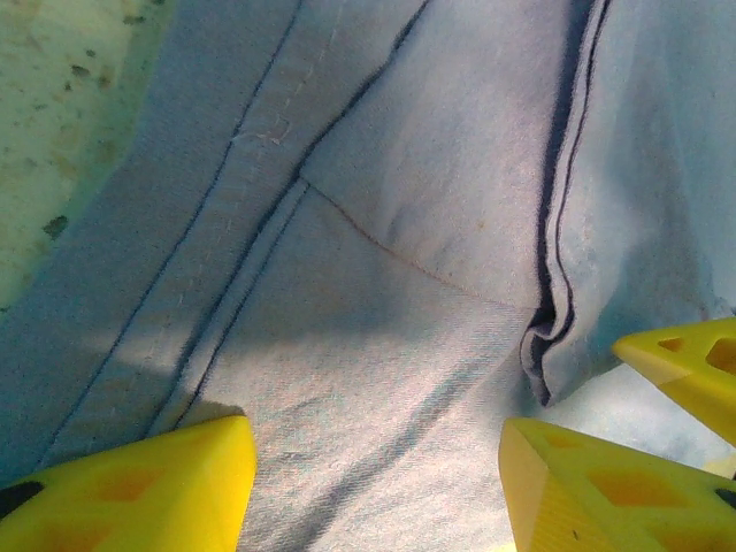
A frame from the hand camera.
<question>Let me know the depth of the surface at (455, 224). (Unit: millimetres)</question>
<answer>104</answer>
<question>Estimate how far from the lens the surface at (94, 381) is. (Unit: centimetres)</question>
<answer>7.1</answer>
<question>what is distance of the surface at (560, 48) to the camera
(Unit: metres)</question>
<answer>0.113</answer>
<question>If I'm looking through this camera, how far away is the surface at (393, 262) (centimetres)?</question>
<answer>9.9</answer>
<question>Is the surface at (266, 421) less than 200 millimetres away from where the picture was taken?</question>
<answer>Yep</answer>
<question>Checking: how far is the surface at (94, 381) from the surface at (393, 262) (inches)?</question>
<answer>2.4</answer>
